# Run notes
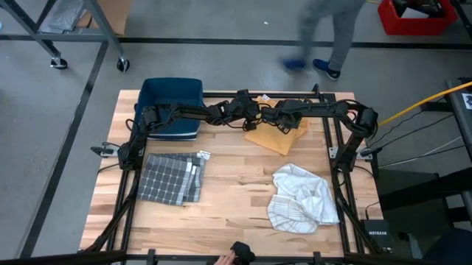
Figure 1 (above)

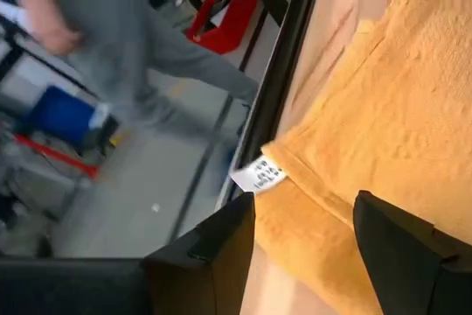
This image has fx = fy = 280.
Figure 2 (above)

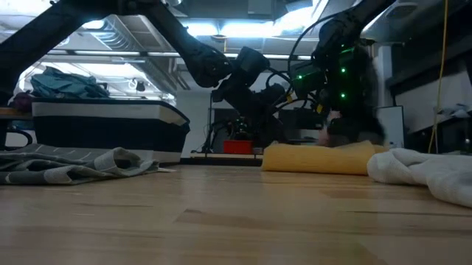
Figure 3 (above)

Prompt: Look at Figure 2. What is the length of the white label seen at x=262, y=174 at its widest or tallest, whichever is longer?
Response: 1.4 inches

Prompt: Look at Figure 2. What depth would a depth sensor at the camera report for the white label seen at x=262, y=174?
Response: 8.8 inches

